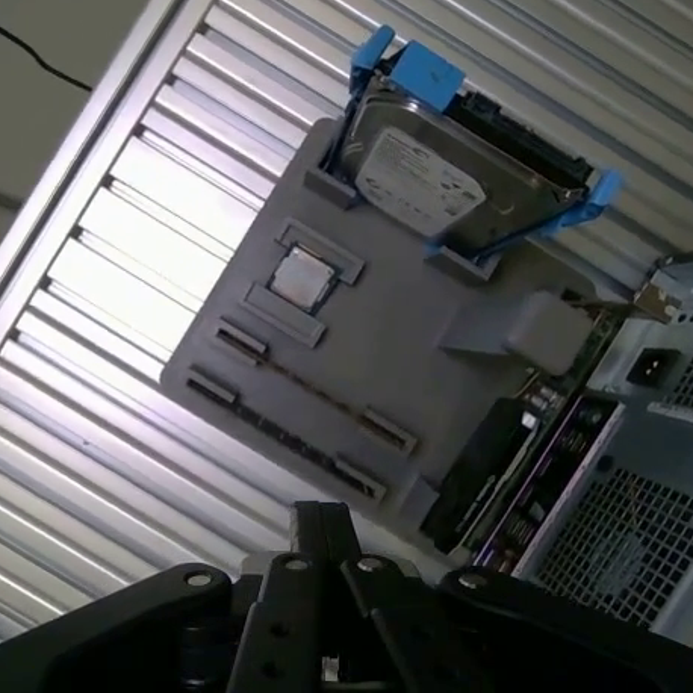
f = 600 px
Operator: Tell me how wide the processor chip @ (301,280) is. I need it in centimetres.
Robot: around 3.4 cm
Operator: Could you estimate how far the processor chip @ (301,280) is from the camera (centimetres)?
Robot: around 37.9 cm
